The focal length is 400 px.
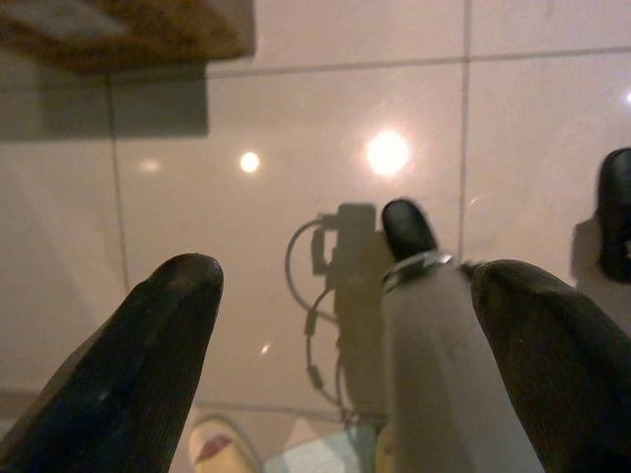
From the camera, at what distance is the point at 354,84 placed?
56.8cm

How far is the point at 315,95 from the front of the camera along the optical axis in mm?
575

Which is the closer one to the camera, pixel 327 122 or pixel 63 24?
pixel 63 24

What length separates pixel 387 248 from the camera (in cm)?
60.8

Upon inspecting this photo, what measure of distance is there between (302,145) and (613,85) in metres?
0.431

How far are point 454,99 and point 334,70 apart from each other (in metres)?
0.173

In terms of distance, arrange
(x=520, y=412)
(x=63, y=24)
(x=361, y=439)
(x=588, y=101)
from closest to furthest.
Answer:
(x=520, y=412) < (x=63, y=24) < (x=588, y=101) < (x=361, y=439)

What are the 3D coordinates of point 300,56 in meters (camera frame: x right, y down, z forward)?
(-0.025, -0.261, 0.564)

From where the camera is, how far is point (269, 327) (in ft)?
2.132

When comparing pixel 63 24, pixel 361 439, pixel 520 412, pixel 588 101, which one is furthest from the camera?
pixel 361 439

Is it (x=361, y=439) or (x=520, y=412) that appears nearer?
(x=520, y=412)

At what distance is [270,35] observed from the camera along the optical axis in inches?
22.04

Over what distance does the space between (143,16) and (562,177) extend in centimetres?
57.0

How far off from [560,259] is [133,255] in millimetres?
672

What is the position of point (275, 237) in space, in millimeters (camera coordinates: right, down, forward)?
(-66, -2, 621)

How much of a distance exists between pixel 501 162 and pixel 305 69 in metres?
0.310

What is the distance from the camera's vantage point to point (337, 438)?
67.3cm

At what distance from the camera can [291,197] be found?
0.607m

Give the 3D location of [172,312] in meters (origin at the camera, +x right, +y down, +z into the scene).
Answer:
(-0.026, 0.013, 0.070)

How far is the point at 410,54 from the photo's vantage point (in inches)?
21.79

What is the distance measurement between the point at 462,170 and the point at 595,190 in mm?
183

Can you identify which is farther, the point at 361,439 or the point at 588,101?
the point at 361,439

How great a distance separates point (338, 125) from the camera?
581mm
